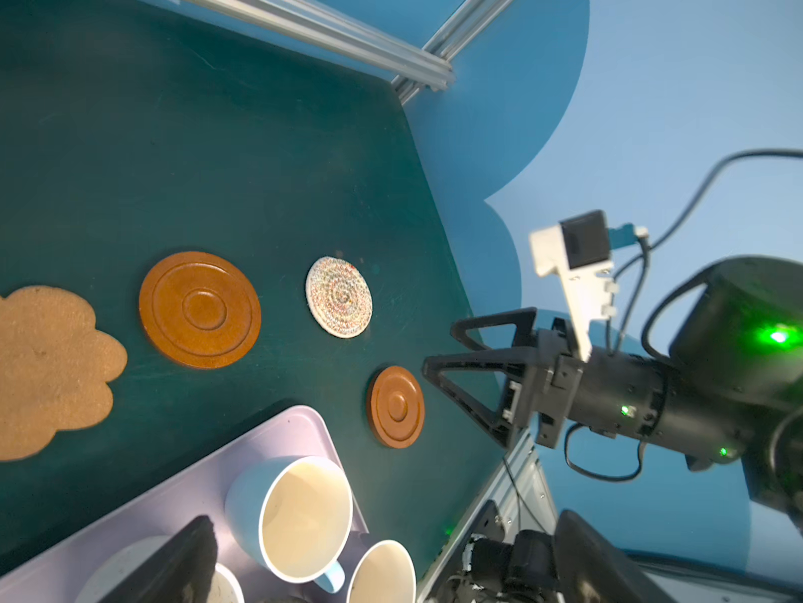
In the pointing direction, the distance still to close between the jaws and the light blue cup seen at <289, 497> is 16.8 centimeters.
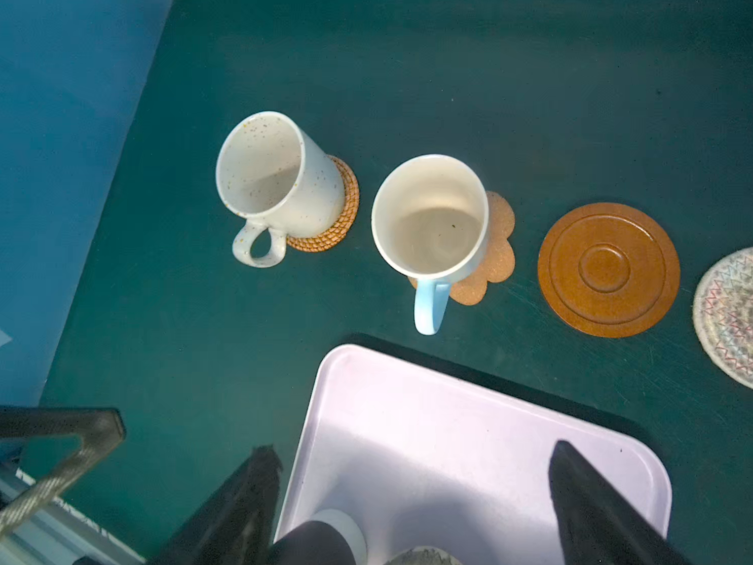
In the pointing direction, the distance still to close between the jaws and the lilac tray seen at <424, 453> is 15.0 centimeters.
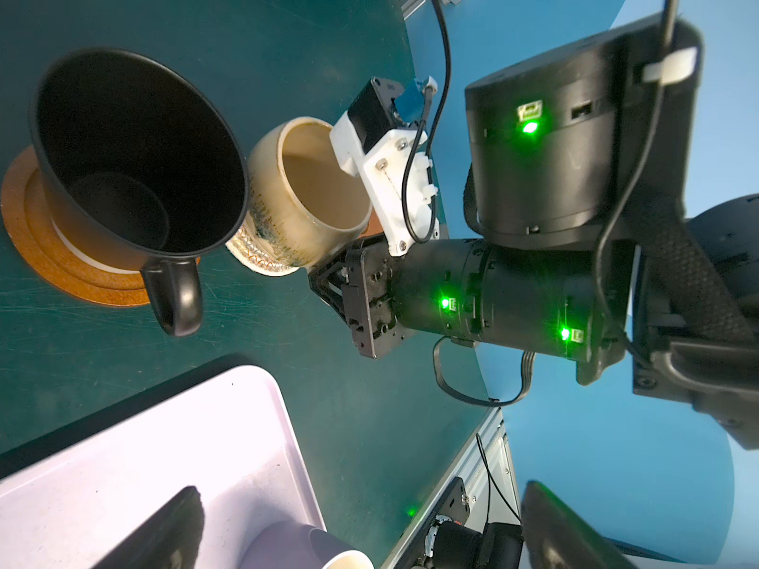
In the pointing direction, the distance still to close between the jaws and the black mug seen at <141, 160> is 16.9 centimeters.
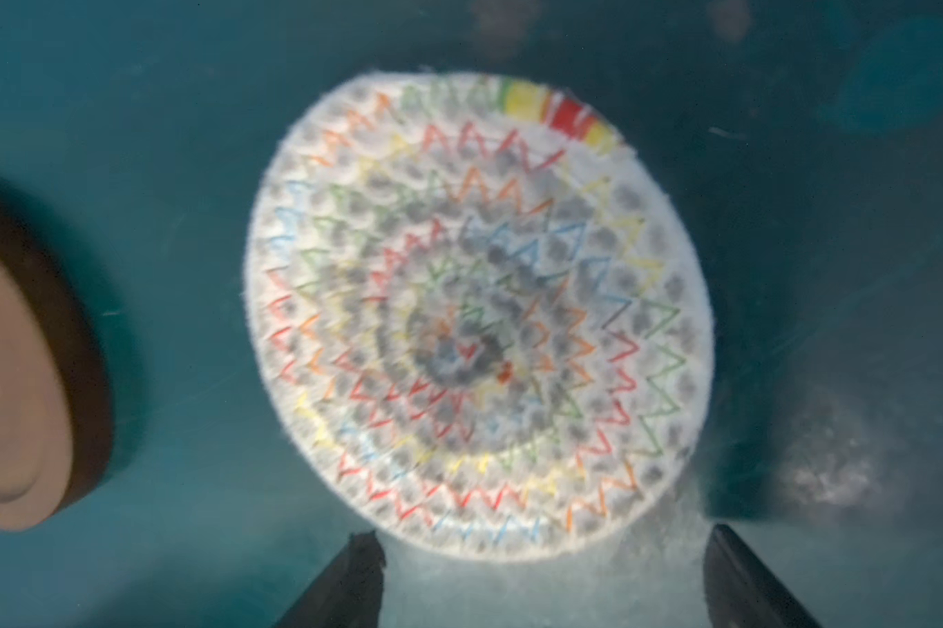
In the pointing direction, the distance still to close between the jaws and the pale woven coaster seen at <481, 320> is 2.5 centimeters.
